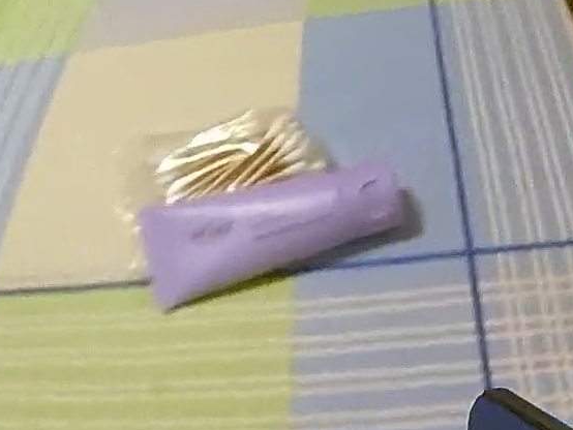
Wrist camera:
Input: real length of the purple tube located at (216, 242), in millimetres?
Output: 112 mm.
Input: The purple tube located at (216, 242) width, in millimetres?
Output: 36 mm.
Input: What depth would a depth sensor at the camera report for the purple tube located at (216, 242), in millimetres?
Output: 324 mm.
